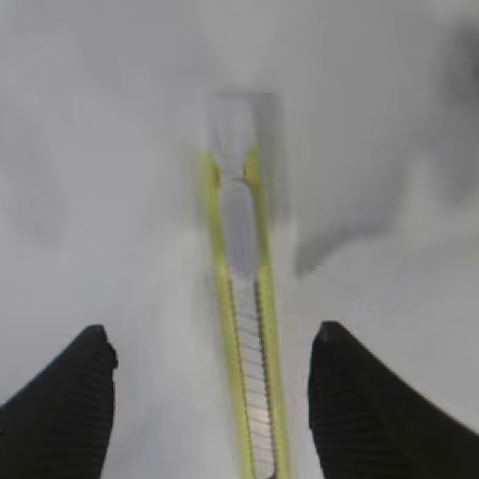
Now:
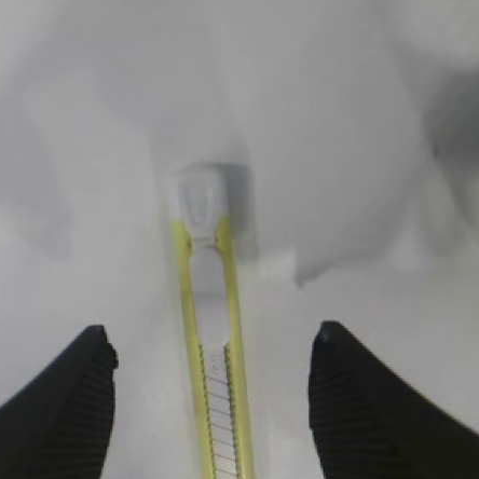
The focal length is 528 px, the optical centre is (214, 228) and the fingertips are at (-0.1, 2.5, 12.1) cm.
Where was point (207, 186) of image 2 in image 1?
[236, 115]
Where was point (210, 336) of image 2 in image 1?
[240, 271]
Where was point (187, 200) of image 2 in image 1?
[215, 131]
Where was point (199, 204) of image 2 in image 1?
[227, 135]
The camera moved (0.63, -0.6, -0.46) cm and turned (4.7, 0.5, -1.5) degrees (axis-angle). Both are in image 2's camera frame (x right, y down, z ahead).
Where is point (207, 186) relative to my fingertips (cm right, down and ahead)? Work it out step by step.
Same point in image 1: (236, 115)
Lens distortion: small
With the camera's turn undone = (236, 115) rotated by (-4.7, -0.5, 1.5) degrees = (233, 160)
Parallax in x = 233 - 207 = 26 px
Pixels from centre = 233 - 214 = 19 px
Depth = (focal length * move right - pixels from centre * move ahead) / parallax = (528 * 0.63 - 19 * (-0.46)) / 26 = (332.64 - (-8.74)) / 26 = 341.38 / 26 = 13.1 cm
Right of the camera = (x - centre x) * depth / focal length = (207 - 214) * 13.1 / 528 = -0.2 cm
Down from the camera = (y - centre y) * depth / focal length = (186 - 228) * 13.1 / 528 = -1.0 cm
Offset = (right, down, depth) - fingertips = (-0.2, -1.0, 13.1) - (-0.1, 2.5, 12.1) = (-0.1, -3.5, 1.0) cm
If I closed now, would that point be between the fingertips? no
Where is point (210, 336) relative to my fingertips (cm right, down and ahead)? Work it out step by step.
Same point in image 1: (240, 271)
Lens distortion: small
With the camera's turn undone = (240, 271) rotated by (-4.7, -0.5, 1.5) degrees = (234, 316)
Parallax in x = 234 - 210 = 24 px
Pixels from centre = 234 - 214 = 20 px
Depth = (focal length * move right - pixels from centre * move ahead) / parallax = (528 * 0.63 - 20 * (-0.46)) / 24 = (332.64 - (-9.2)) / 24 = 341.84 / 24 = 14.2 cm
Right of the camera = (x - centre x) * depth / focal length = (210 - 214) * 14.2 / 528 = -0.1 cm
Down from the camera = (y - centre y) * depth / focal length = (336 - 228) * 14.2 / 528 = 2.9 cm
Offset = (right, down, depth) - fingertips = (-0.1, 2.9, 14.2) - (-0.1, 2.5, 12.1) = (0.0, 0.4, 2.1) cm
If I closed now, would that point be between the fingertips? no
